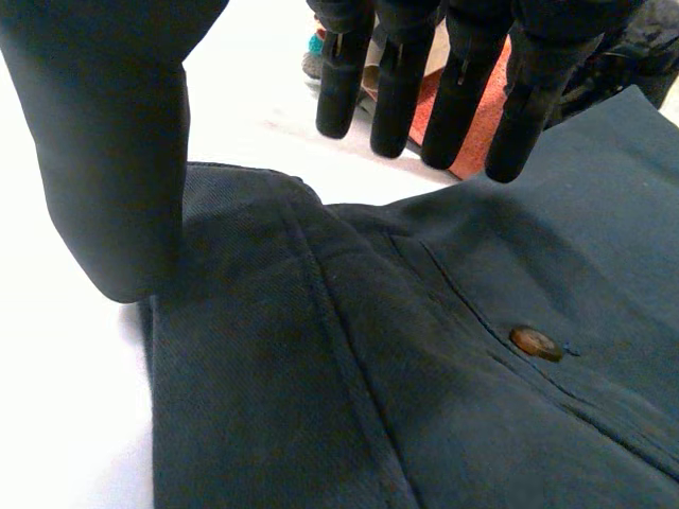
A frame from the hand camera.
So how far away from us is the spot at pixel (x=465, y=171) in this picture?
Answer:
12.6 inches
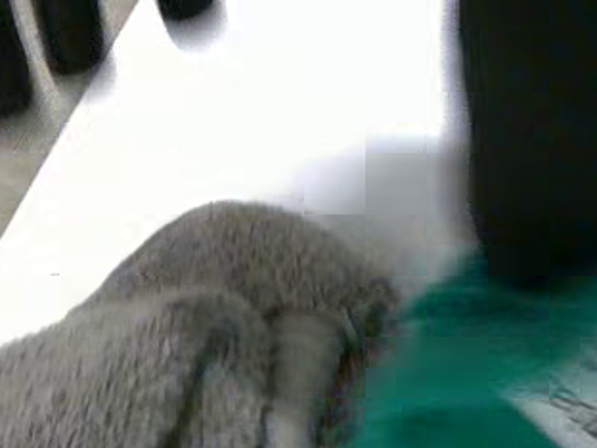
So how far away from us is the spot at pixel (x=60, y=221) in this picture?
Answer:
17.6 inches
